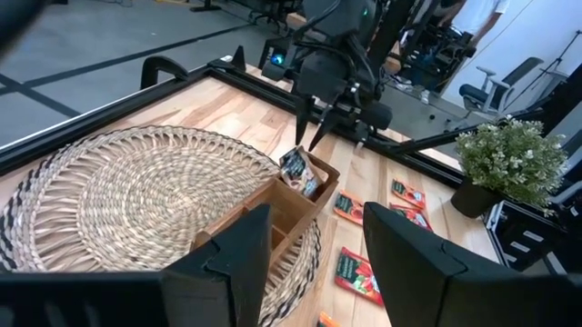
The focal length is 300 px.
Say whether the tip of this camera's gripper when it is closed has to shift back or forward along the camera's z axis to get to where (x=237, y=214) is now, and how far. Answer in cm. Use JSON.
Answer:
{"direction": "forward", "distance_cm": 24.1}

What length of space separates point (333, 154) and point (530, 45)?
176.73 inches

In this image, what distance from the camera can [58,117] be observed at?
1.622 meters

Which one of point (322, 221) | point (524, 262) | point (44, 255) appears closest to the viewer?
point (44, 255)

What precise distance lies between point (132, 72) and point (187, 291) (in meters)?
2.694

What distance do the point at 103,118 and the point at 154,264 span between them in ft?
0.898

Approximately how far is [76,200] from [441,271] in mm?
400

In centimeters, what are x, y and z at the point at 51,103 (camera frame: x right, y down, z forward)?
(-140.6, -36.8, 169.7)

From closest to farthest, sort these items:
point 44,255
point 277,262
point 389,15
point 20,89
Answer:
point 44,255 < point 277,262 < point 389,15 < point 20,89

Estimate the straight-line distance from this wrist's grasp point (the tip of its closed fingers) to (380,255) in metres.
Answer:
0.027

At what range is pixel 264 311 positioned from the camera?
0.319 metres

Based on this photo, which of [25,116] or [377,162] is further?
[25,116]

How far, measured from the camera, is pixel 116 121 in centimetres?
48.2

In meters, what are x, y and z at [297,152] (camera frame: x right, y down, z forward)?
(0.008, -0.021, 0.442)

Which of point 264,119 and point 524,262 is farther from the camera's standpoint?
point 524,262

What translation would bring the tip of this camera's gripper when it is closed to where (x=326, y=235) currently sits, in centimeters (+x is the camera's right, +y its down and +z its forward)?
(4.2, 8.6, 33.8)

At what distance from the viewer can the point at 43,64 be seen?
1.958 m

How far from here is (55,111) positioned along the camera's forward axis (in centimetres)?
165.1

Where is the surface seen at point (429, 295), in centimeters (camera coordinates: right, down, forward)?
(3.0, 2.9, 6.4)

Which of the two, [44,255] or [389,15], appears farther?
[389,15]

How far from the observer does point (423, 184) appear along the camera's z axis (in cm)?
68.3

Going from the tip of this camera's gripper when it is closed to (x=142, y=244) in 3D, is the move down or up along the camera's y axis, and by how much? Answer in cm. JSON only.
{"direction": "down", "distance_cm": 6.9}

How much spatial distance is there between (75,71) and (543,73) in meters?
5.005

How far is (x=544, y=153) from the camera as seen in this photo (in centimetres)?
52.9

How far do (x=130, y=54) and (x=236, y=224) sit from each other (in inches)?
117.42

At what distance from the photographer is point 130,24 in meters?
3.026

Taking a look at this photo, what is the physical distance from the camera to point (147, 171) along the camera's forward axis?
416 mm
